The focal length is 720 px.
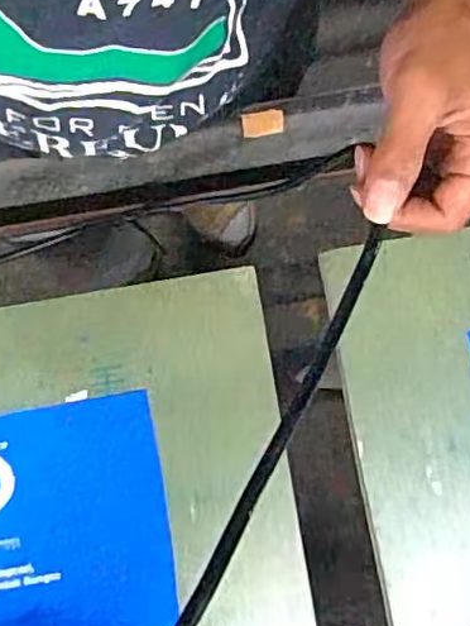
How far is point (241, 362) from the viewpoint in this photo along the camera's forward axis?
0.54 metres

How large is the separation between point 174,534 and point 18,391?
150 mm

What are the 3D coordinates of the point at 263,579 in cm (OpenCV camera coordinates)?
(1.9, 17.7, 54.4)

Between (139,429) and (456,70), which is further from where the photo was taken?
(139,429)

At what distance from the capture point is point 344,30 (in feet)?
1.69

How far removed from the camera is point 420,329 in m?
0.55

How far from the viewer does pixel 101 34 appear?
1.010ft

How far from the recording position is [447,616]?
546mm

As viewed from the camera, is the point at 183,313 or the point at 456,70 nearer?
the point at 456,70

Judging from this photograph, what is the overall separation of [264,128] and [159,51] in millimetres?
230

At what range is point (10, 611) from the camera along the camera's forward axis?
0.54 metres

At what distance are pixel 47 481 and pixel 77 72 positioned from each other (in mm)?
316

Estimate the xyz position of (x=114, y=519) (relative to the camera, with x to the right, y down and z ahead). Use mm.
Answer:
(-86, 139, 544)

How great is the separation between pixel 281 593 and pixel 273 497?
0.201ft

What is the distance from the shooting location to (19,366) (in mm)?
544

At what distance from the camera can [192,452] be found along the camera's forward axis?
543 mm

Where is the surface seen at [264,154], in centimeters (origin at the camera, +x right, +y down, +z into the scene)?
(2.3, -12.4, 55.0)

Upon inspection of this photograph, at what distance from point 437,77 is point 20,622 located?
453 mm

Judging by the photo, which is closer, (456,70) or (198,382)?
(456,70)

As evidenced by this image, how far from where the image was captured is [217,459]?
54.2 cm

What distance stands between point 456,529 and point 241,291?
221mm
